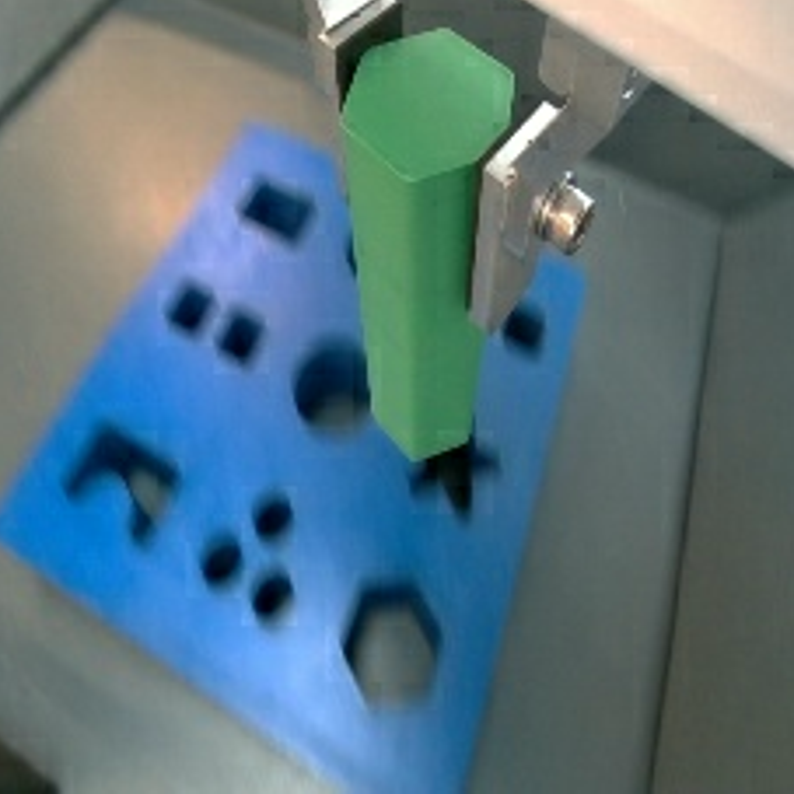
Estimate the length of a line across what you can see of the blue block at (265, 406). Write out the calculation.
Real size ≈ 22.4 cm
Edges: (124, 317), (517, 566)
Apparent size = sqrt((517 - 124)^2 + (566 - 317)^2) = 465 px
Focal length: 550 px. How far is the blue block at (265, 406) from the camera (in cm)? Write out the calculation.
Depth = focal length * real size / apparent size = 550 * 22.4 / 465 = 26.5 cm
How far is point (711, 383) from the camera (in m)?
0.33
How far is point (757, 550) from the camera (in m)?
0.26
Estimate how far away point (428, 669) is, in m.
0.27
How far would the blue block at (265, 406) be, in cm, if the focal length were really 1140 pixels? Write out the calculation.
Depth = focal length * real size / apparent size = 1140 * 22.4 / 465 = 54.9 cm
